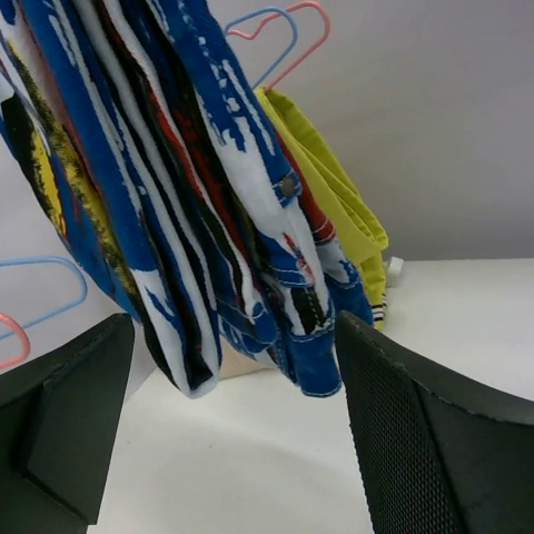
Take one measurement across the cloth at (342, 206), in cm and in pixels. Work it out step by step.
Physical size: about 25.0 cm
Opposite edges: (285, 95), (385, 288)
Size in the image = sqrt((385 - 285)^2 + (288 - 95)^2) = 217 px
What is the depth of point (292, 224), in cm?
16.6
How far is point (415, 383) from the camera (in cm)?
8.5
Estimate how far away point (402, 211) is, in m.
0.594
